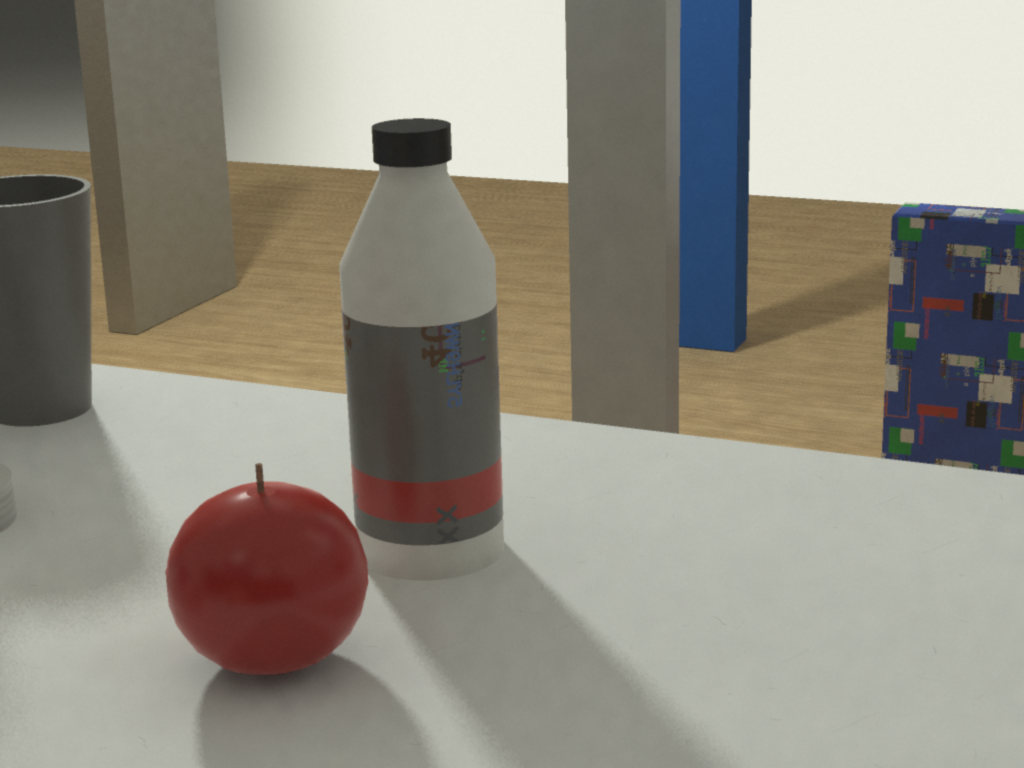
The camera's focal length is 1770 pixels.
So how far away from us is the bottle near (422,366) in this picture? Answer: 26.2 inches.
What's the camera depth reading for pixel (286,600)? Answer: 23.3 inches.
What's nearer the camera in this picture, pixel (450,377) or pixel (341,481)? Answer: Pixel (450,377).
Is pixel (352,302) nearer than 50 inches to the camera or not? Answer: Yes.
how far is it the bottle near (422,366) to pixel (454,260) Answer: 1.6 inches.
